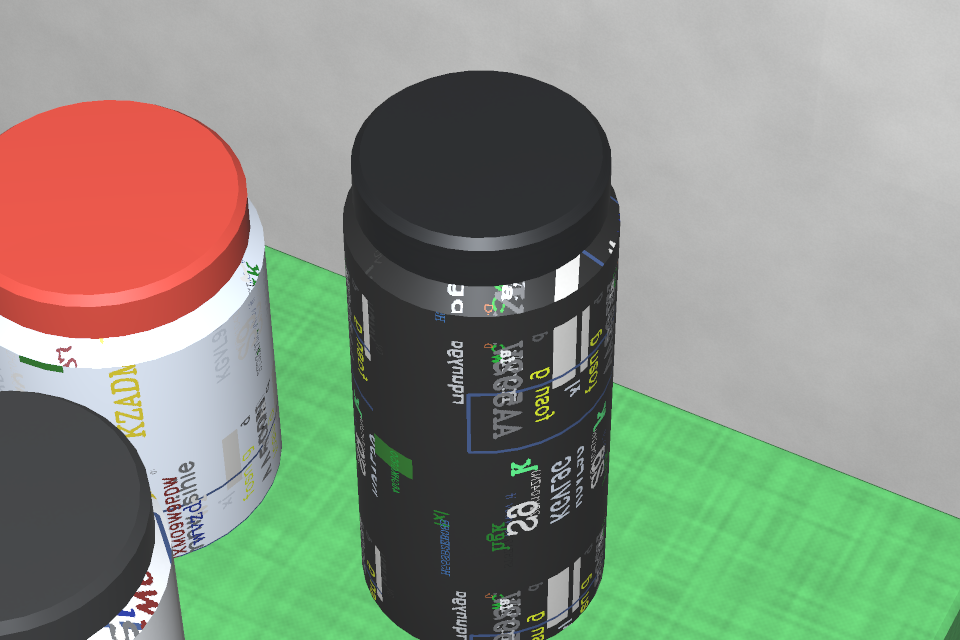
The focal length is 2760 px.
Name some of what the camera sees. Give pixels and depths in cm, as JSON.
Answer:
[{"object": "jar", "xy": [144, 299], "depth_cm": 64.7}]

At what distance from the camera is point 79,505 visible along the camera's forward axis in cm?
57.3

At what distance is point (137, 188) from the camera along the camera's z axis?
0.670 m

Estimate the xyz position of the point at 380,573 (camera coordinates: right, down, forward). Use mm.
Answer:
(-25, 63, 690)

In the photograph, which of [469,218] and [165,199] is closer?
[469,218]

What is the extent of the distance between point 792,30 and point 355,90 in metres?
0.197

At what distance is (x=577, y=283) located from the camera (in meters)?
0.607

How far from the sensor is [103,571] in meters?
0.561

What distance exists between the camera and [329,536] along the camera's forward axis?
726 mm

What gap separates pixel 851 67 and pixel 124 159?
1.018 feet

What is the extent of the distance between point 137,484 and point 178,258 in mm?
91

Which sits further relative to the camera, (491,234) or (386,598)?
(386,598)

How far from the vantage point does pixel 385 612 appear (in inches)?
27.55

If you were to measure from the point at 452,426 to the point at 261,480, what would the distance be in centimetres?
10.6

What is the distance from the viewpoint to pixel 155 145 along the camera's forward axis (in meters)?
0.680

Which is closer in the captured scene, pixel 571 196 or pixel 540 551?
pixel 571 196

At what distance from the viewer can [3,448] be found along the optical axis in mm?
583

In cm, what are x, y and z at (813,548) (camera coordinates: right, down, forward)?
(8.7, 6.0, 72.2)
